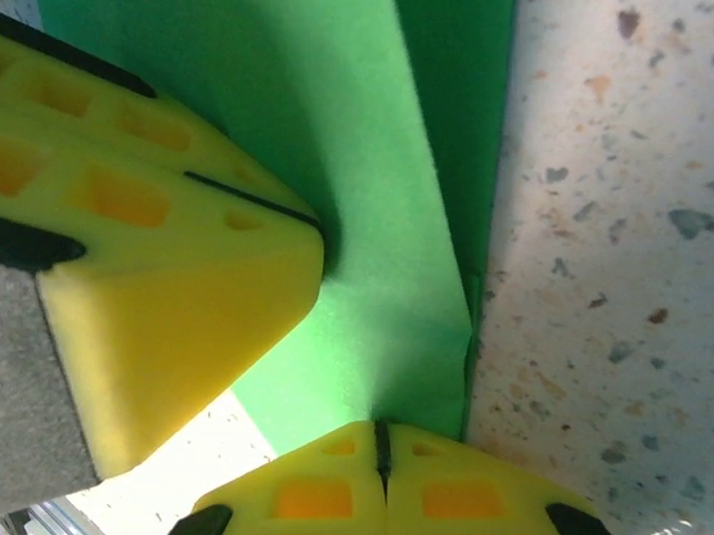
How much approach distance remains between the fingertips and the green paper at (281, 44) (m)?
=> 0.007 m from the fingertips.
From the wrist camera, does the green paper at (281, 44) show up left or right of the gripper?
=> It's left for the green paper at (281, 44).
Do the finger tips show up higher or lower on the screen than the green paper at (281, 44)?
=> The finger tips are lower in the image.
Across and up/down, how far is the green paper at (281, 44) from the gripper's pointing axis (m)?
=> You'd move 0.015 m to the left and 0.069 m up.
